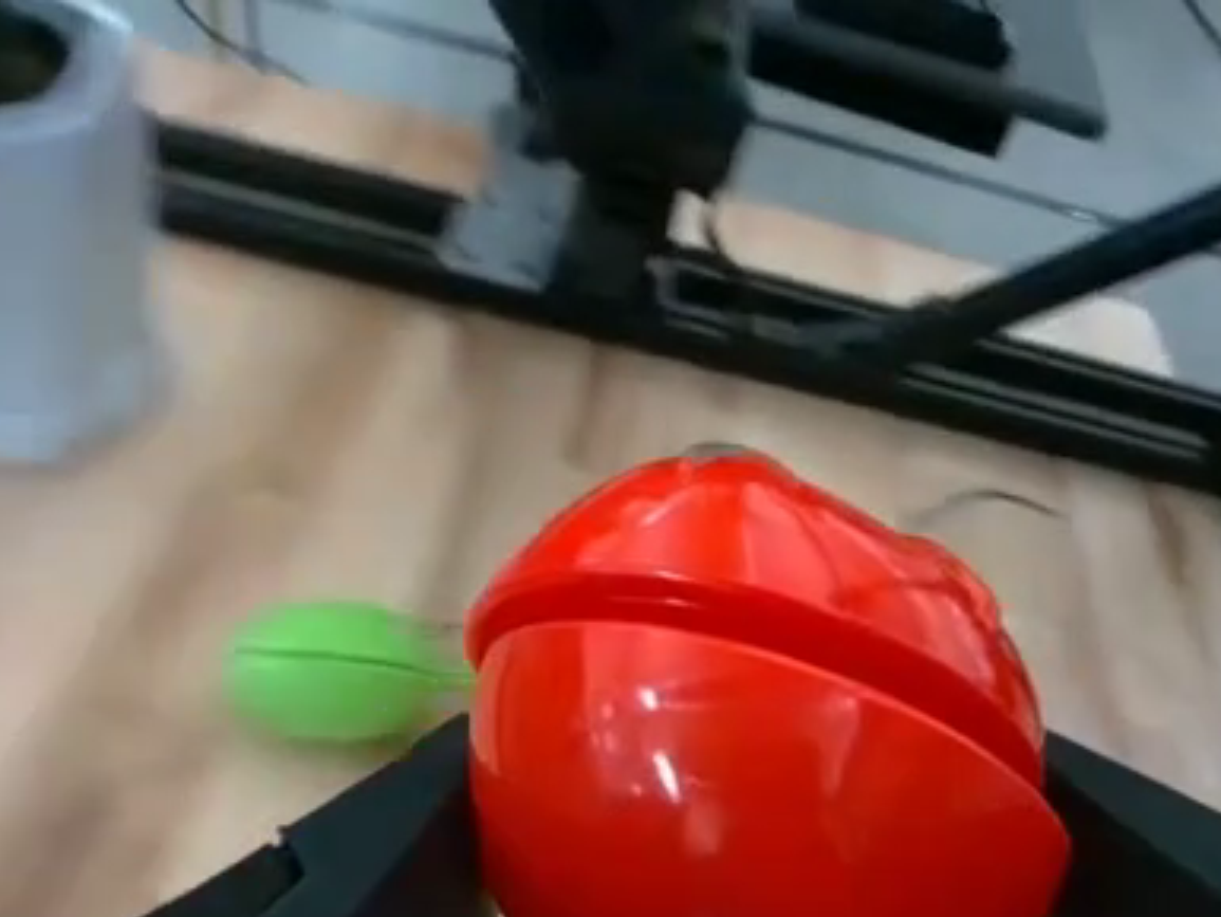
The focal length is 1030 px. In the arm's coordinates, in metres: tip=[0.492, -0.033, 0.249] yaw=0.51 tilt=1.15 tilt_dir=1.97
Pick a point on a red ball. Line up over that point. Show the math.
Red ball: at (778, 851)
Where the gripper would land: (744, 761)
Error right in the image ≈ -0.007 m, ignoring height (the point only appears right of the landing spot because of the viewpoint)
Error up in the image ≈ -0.026 m
Image right, in the arm's axes = (cos(yaw), sin(yaw)) = (cos(0.51), sin(0.51)) = (0.873, 0.488)
Image up, in the arm's axes = (-sin(yaw), cos(yaw)) = (-0.488, 0.873)
Move = error right × image right + error up × image up = -0.007 × (0.873, 0.488) + (-0.026) × (-0.488, 0.873) = (0.007, -0.026) m
Goal = tip + move = (0.492, -0.033) + (0.007, -0.026) = (0.499, -0.059) m
Distance to move = √(0.007² + (-0.026)²) = 0.027 m
Already lined up (within 0.02 m)? 0.027 ≥ 0.02, so no
